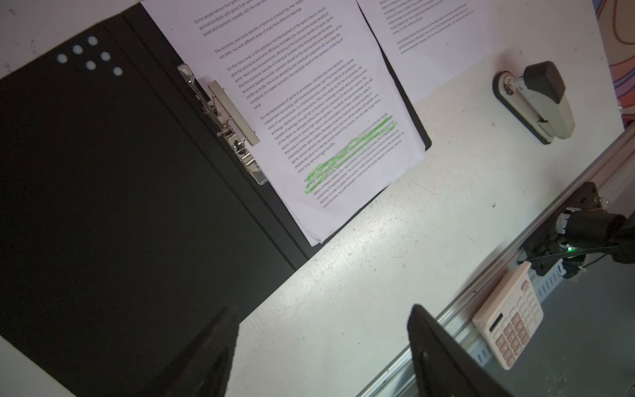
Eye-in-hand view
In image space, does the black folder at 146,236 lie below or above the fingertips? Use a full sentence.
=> The black folder at 146,236 appears above the fingertips in the image.
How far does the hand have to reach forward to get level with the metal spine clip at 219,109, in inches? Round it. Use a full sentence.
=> To be level with the metal spine clip at 219,109, the gripper must still advance 7 inches.
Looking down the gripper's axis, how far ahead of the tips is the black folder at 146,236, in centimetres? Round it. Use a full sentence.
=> Moving straight along its axis, the tool tip reaches the level of the black folder at 146,236 after 13 centimetres.
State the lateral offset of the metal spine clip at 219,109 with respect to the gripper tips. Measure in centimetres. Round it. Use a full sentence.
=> In the left-right direction, the metal spine clip at 219,109 is displaced from the claw by 10 centimetres to the left.
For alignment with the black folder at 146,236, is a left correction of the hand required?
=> yep
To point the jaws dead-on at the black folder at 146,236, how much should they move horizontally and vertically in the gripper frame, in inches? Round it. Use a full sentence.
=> In the gripper's frame, pointing the fingers straight at the black folder at 146,236 calls for a shift of 7 inches to the left and 2 inches down.
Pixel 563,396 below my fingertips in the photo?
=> Yep.
